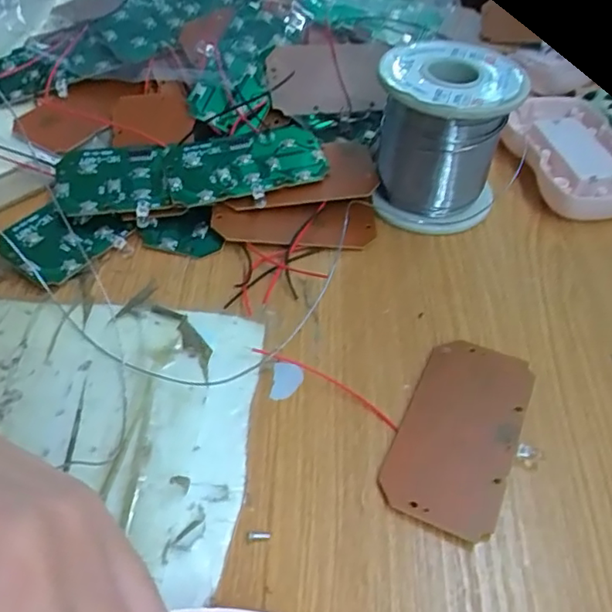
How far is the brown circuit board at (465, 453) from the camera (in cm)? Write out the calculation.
Edges: (490, 348), (432, 526)
True size ≈ 6.5 cm
Size in pixels = √((490 − 432)² + (526 − 348)²) = 187 px
Focal length ≈ 590 px
Depth = focal length × true size ÷ size in pixels = 590 × 6.5 ÷ 187 = 20.5 cm
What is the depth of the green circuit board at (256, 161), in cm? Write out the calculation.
Edges: (166, 182), (324, 154)
True size ≈ 7.5 cm
Size in pixels = √((324 − 166)² + (182 − 154)²) = 160 px
Depth = focal length × true size ÷ size in pixels = 590 × 7.5 ÷ 160 = 27.7 cm
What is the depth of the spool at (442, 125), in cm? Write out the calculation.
Edges: (451, 41), (451, 233)
True size ≈ 8.9 cm
Size in pixels = 233 − 41 = 192 px
Depth = focal length × true size ÷ size in pixels = 590 × 8.9 ÷ 192 = 27.3 cm
